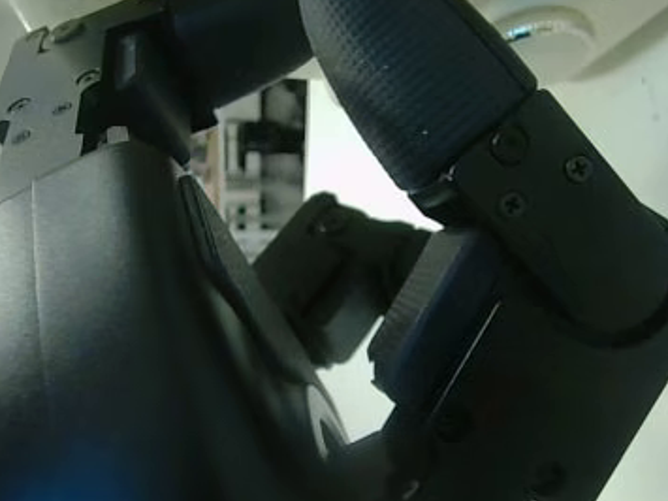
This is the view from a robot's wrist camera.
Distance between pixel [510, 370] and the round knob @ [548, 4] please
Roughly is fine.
10 centimetres
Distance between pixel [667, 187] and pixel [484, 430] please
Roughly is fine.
13 centimetres
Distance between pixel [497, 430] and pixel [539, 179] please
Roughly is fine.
3 centimetres
